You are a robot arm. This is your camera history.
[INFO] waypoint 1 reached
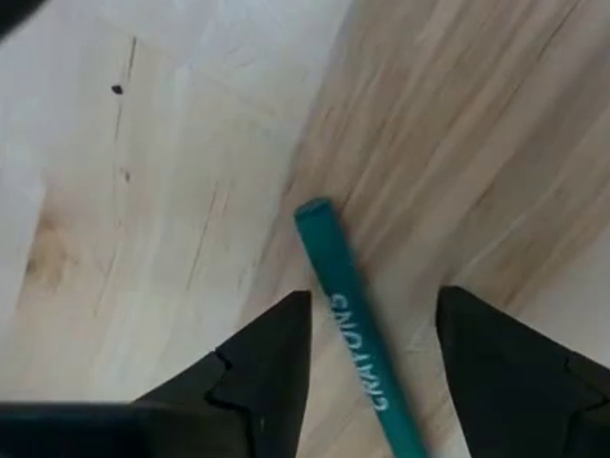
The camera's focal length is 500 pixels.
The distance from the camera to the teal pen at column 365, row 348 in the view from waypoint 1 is one hundred millimetres.
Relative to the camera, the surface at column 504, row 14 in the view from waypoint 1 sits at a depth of seventy-four millimetres.
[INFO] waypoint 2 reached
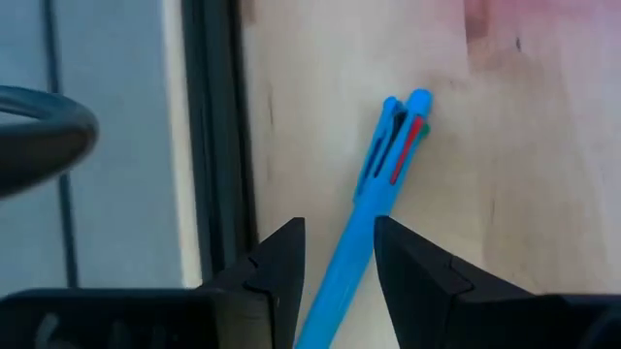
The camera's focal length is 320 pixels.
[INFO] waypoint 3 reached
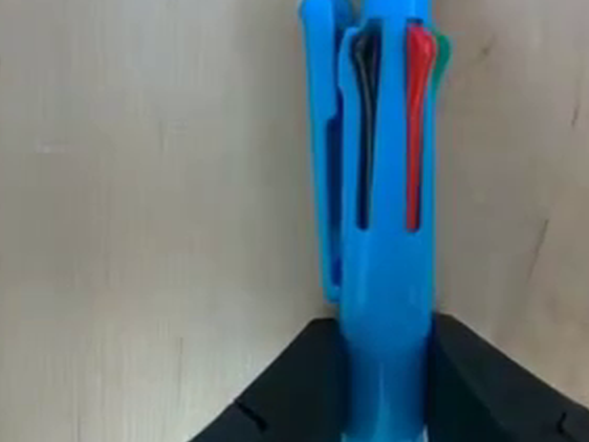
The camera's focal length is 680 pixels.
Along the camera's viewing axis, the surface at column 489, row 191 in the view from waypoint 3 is one hundred two millimetres out.
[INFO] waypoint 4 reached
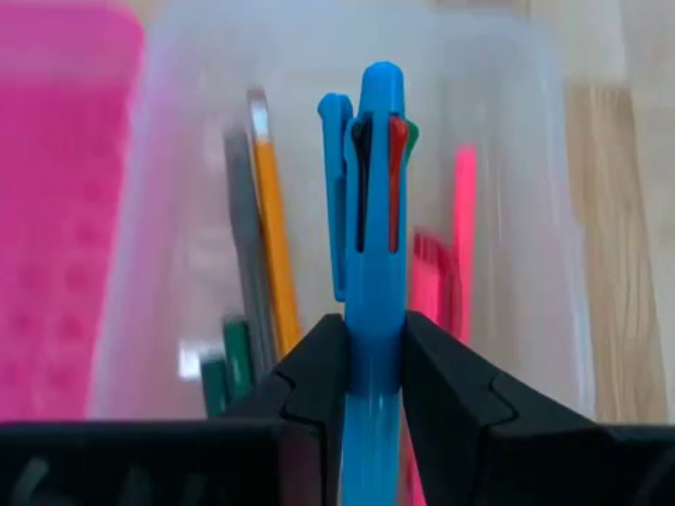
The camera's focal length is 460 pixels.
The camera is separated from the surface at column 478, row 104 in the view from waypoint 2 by one hundred fourteen millimetres.
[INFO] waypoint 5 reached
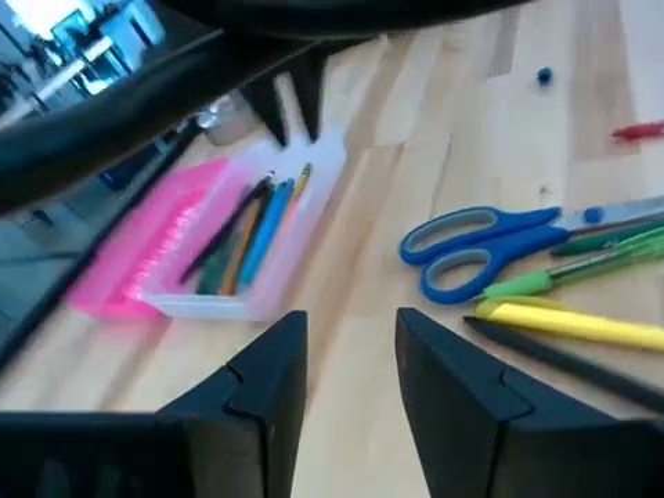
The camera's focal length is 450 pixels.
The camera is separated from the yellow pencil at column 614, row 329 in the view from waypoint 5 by two hundred fifteen millimetres.
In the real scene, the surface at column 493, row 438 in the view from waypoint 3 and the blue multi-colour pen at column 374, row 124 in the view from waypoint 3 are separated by forty-one millimetres, point to point.
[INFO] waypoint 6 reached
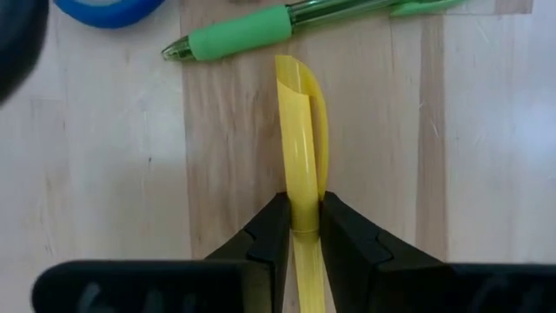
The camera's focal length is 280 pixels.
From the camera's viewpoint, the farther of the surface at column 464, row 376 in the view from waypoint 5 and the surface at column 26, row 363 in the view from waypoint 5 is the surface at column 26, row 363 in the view from waypoint 5.
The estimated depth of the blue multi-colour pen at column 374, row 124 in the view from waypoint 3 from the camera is eighty-seven millimetres.
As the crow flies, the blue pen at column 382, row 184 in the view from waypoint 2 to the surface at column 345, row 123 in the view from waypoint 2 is thirty millimetres.
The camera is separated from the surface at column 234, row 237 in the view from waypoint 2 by one hundred thirty-four millimetres.
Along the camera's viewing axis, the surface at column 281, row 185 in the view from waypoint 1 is ninety-four millimetres out.
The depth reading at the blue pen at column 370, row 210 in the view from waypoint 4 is ninety-one millimetres.
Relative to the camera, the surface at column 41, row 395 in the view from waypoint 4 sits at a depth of one hundred forty-seven millimetres.
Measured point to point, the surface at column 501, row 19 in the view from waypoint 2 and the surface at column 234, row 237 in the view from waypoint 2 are one hundred thirty-one millimetres apart.
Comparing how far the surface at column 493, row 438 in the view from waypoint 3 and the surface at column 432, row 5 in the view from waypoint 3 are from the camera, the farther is the surface at column 432, row 5 in the view from waypoint 3.
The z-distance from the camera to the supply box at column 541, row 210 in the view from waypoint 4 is one hundred sixty-nine millimetres.
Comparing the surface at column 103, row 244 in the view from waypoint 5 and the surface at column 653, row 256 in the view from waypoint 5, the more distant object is the surface at column 103, row 244 in the view from waypoint 5.
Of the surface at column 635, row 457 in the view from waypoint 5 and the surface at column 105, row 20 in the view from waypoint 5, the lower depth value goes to the surface at column 635, row 457 in the view from waypoint 5.
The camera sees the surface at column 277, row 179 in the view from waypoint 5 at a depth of four hundred seventy-nine millimetres.
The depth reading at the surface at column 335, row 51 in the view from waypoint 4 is one hundred seventy-four millimetres.
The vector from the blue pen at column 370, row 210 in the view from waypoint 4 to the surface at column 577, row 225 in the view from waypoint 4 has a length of one hundred thirteen millimetres.
